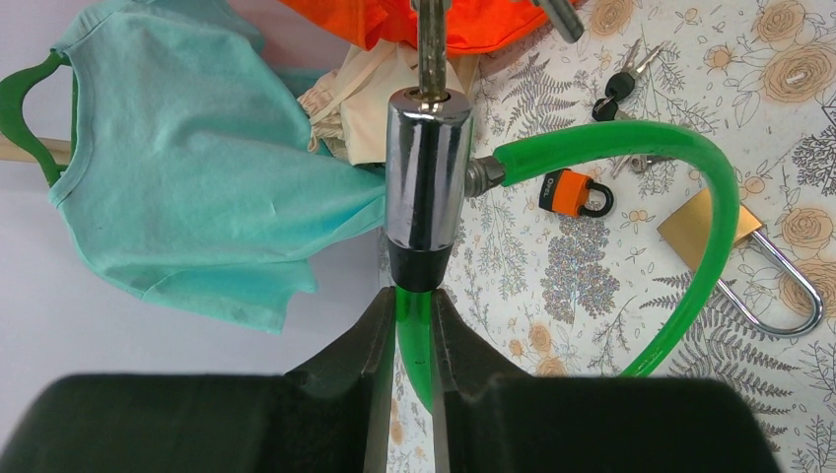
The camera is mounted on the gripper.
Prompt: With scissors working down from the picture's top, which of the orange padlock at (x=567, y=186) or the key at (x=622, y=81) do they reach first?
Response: the key

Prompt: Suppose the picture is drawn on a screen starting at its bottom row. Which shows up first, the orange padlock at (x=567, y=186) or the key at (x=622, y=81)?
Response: the orange padlock

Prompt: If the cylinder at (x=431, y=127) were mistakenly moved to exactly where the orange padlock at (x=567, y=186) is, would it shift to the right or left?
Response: right

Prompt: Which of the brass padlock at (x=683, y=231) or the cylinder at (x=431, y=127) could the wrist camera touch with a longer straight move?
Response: the brass padlock

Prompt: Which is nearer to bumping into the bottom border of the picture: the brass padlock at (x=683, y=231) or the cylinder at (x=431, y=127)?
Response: the brass padlock

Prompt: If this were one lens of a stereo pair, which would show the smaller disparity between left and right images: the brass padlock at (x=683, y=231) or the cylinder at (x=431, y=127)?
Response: the brass padlock

